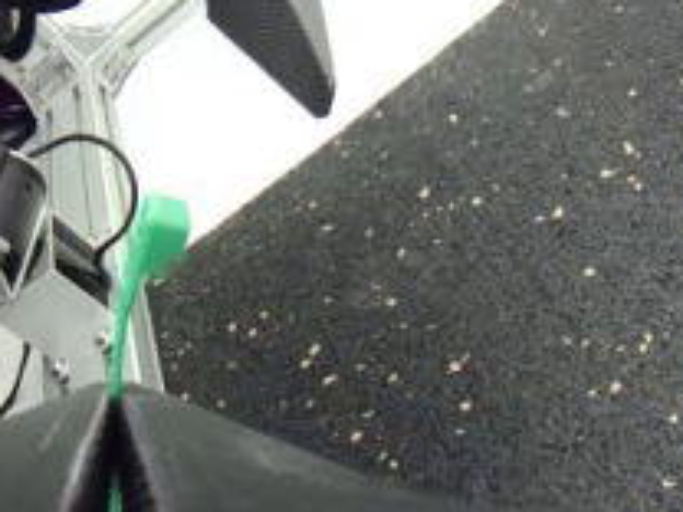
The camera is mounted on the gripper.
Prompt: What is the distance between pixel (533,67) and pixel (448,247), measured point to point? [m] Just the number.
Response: 0.126

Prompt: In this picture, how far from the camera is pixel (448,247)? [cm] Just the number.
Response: 39.1

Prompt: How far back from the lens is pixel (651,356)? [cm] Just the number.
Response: 29.9

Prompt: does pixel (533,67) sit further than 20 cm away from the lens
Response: Yes.

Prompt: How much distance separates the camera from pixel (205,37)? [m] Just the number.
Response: 0.705

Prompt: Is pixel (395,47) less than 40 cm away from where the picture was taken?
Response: No.

